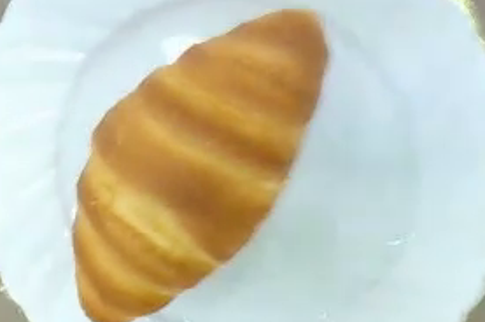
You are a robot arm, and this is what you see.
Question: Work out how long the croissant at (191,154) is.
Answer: 12.4 centimeters

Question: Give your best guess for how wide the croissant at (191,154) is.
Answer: 6.5 centimeters

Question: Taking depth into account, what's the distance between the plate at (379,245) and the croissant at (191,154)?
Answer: 9.0 centimeters

